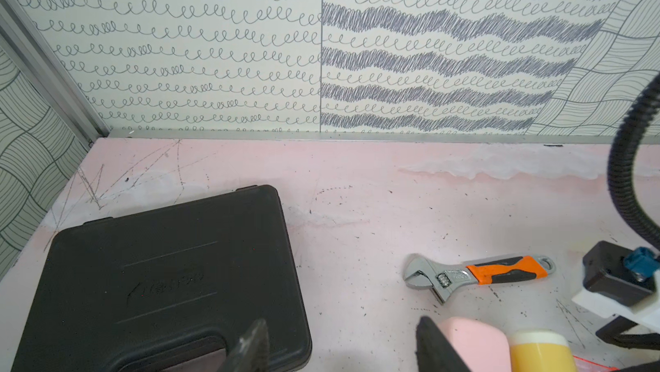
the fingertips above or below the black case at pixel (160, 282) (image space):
Below
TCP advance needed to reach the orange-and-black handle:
0.201 m
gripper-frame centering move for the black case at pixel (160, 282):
Left 0.173 m; down 0.114 m
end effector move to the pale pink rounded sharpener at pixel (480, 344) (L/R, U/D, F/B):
Right 0.118 m; down 0.139 m; forward 0.088 m
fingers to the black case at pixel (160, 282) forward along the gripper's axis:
0.129 m
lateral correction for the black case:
Left 0.173 m
